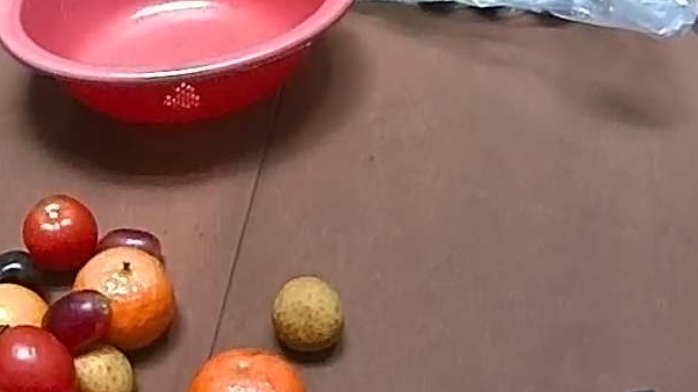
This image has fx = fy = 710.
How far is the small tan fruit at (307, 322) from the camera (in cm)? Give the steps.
Physical size ~ 2.7 cm
Edge pixels: (307, 276), (307, 353)
Size in the image = 353 - 276 = 77 px
Depth = focal length * physical size / size in the image = 710 * 2.7 / 77 = 24.9 cm
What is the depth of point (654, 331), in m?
0.265
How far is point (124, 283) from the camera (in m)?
0.243
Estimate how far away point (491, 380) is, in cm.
25.2
